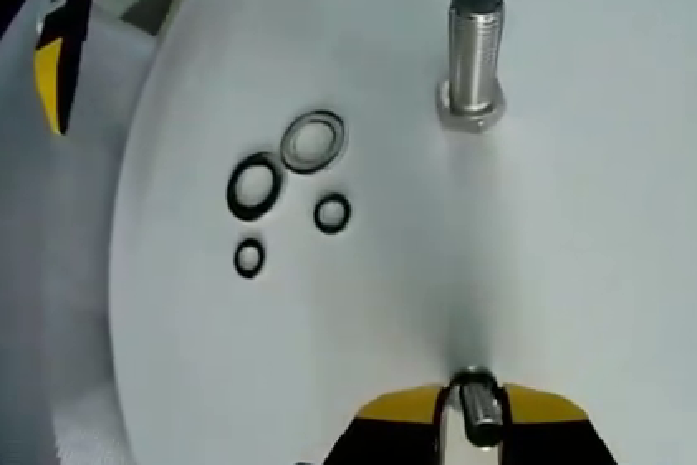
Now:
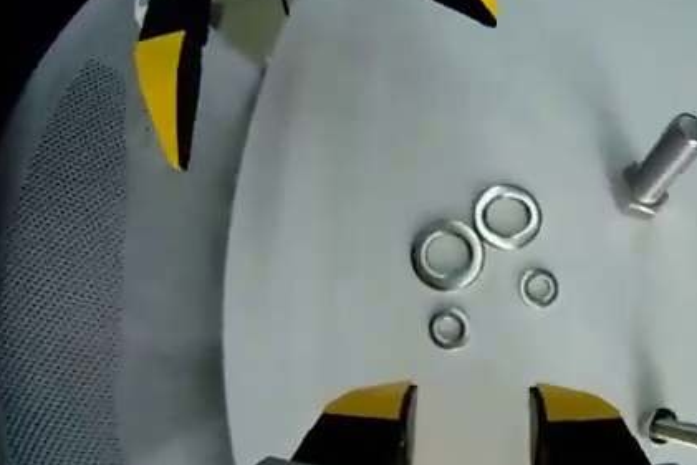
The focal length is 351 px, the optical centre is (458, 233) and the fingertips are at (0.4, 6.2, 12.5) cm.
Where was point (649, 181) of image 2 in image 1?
[467, 84]
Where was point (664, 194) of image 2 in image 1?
[495, 101]
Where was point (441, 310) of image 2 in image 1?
[245, 240]
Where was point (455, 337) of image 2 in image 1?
[255, 266]
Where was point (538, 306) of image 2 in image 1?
[330, 232]
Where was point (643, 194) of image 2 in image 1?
[464, 101]
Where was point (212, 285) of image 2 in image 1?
[108, 242]
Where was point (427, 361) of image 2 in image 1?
[233, 291]
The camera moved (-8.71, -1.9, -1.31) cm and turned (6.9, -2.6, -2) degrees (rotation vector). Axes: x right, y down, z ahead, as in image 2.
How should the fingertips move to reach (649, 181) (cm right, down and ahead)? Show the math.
Match in image 1: (467, 84)
Lens distortion: too large to triangulate
Depth by eye ≈ 15.5 cm
Right of the camera ≈ 9.5 cm
Down from the camera ≈ -2.6 cm
Offset = (right, down, depth) - fingertips = (9.5, -2.6, 15.5) - (0.4, 6.2, 12.5) = (9.1, -8.8, 3.0) cm
Would closing now pinch that exact spot? no
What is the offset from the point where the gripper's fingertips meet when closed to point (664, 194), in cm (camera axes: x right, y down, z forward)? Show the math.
Match in image 1: (495, 101)
Lens distortion: too large to triangulate
Depth by eye ≈ 16.9 cm
Right of the camera ≈ 11.3 cm
Down from the camera ≈ -2.2 cm
Offset = (right, down, depth) - fingertips = (11.3, -2.2, 16.9) - (0.4, 6.2, 12.5) = (10.9, -8.4, 4.4) cm
Would closing now pinch that exact spot? no
